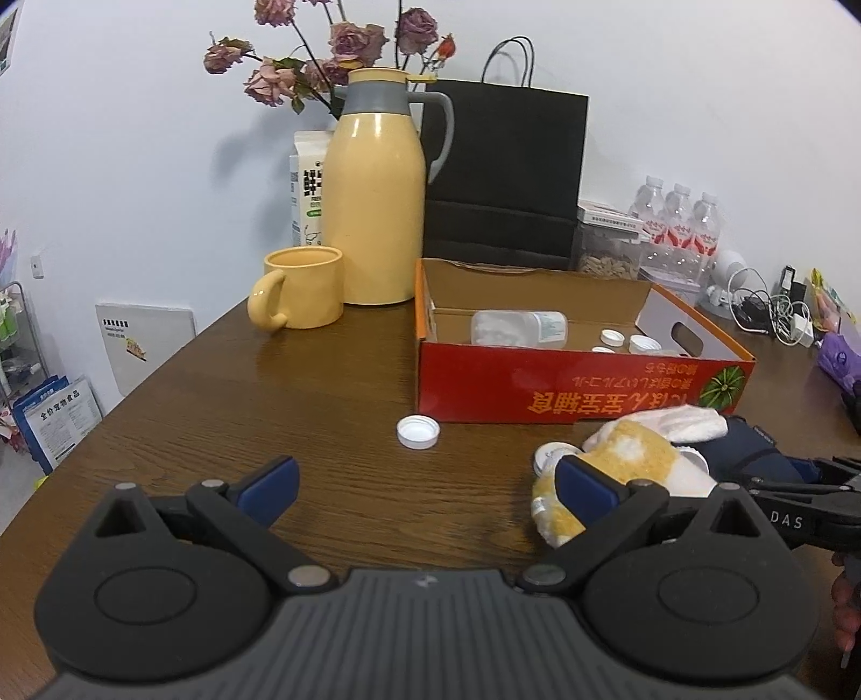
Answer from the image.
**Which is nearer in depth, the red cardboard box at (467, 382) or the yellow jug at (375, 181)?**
red cardboard box

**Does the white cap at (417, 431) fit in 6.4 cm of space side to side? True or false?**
true

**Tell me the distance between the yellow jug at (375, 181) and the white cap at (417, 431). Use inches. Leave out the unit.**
12.1

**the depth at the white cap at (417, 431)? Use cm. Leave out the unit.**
28.4

